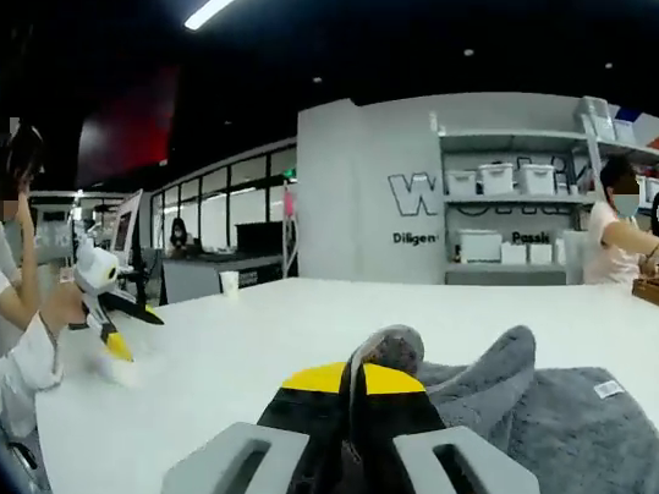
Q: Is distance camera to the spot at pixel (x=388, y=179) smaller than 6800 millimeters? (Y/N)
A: Y
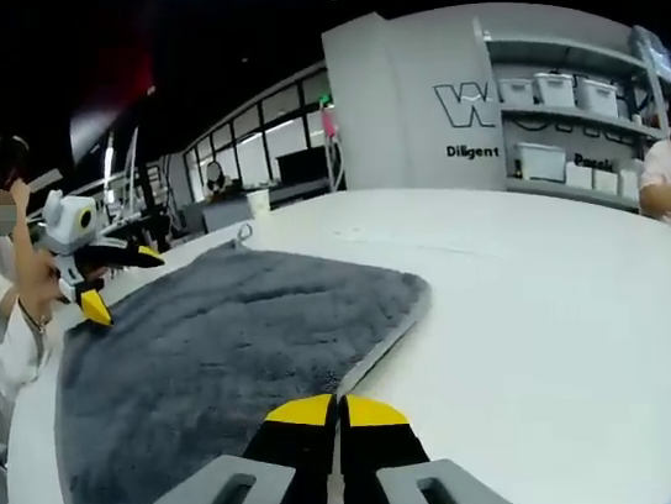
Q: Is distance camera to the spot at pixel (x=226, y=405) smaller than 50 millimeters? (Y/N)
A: N
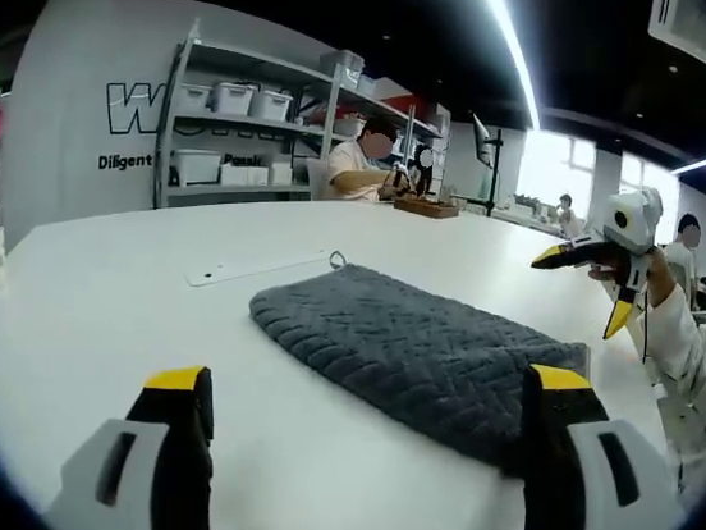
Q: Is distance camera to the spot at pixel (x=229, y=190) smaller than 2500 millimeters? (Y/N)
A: Y
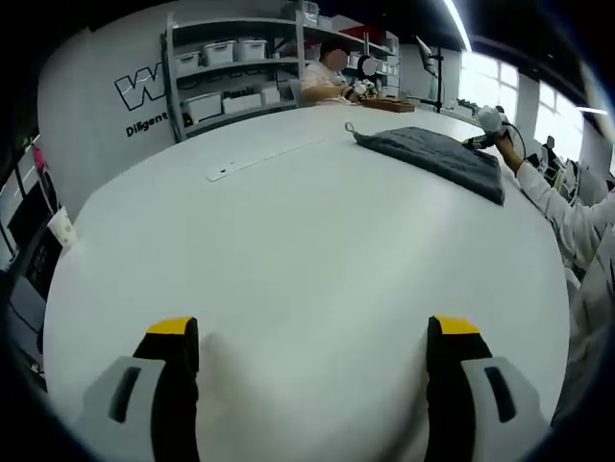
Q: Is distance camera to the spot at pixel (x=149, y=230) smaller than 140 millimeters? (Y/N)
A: N
